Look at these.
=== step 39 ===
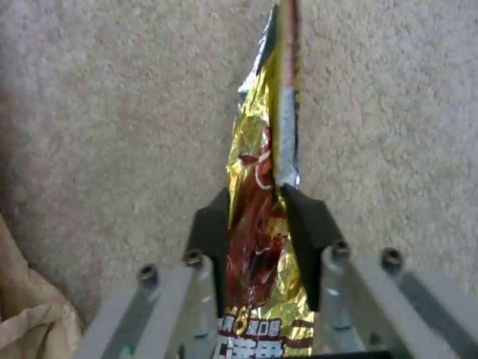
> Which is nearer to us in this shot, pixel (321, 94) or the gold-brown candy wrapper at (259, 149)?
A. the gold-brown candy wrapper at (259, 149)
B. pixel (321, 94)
A. the gold-brown candy wrapper at (259, 149)
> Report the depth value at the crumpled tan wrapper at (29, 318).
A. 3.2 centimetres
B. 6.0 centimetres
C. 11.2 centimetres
C. 11.2 centimetres
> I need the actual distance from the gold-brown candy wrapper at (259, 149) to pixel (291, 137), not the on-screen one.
1.7 centimetres
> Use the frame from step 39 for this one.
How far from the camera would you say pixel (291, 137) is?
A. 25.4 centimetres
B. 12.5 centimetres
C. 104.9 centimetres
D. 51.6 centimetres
B. 12.5 centimetres
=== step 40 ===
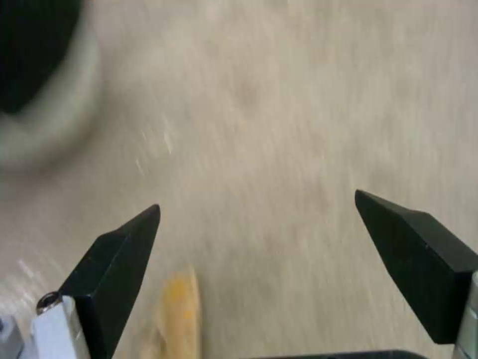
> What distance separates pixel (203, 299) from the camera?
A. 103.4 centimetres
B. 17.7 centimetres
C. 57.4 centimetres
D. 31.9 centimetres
D. 31.9 centimetres
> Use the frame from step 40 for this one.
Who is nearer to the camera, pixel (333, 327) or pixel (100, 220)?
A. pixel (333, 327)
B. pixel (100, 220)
A. pixel (333, 327)
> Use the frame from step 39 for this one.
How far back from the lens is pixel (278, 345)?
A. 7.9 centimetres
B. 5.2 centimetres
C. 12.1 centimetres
C. 12.1 centimetres
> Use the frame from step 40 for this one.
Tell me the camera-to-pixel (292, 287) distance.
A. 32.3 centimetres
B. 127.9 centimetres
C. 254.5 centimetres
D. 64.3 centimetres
A. 32.3 centimetres
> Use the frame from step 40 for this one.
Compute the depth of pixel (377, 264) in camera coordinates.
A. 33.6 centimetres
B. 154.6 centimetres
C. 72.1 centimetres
A. 33.6 centimetres
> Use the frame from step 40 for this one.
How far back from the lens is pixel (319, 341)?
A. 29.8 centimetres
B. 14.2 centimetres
A. 29.8 centimetres
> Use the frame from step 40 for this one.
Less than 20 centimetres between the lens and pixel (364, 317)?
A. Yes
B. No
B. No
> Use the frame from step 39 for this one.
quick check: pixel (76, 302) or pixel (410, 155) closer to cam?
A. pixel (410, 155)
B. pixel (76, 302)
B. pixel (76, 302)
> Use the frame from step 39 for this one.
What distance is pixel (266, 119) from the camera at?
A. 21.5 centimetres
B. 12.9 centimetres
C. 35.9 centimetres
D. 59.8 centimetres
B. 12.9 centimetres
